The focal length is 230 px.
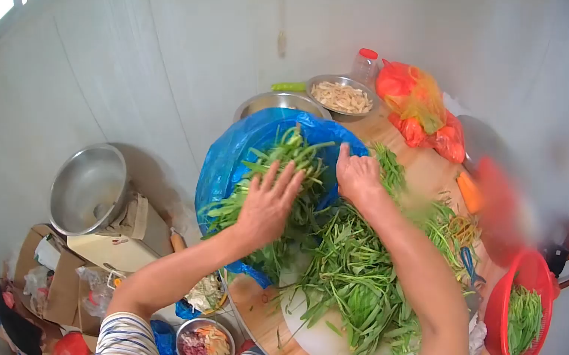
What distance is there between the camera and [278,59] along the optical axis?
88.3 cm

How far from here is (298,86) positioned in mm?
900

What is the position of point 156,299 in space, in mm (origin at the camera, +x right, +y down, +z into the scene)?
(-199, 195, 283)

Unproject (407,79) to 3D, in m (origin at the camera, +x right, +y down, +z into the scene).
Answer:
(0.545, -0.425, 0.832)

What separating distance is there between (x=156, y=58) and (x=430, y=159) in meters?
1.052

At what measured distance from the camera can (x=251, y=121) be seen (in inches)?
21.06

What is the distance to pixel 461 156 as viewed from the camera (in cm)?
69.1

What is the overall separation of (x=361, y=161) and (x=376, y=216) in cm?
11.5

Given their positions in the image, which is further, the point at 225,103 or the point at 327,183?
the point at 225,103

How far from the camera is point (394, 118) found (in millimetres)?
801

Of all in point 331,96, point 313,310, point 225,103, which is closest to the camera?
point 313,310

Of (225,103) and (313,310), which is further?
(225,103)

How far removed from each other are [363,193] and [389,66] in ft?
2.774

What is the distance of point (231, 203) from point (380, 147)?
51.7 centimetres

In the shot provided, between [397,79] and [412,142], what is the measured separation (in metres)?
0.339

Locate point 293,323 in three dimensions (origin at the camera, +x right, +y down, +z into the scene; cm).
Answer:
(2.2, 29.2, 39.2)

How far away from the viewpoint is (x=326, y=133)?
0.474 m

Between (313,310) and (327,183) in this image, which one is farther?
(327,183)

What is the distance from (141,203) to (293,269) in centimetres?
62.8

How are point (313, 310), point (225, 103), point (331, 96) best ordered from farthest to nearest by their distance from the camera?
point (225, 103)
point (331, 96)
point (313, 310)

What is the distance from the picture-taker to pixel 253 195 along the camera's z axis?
426mm

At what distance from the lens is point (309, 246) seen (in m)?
0.478

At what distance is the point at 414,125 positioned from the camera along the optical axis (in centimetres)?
70.5
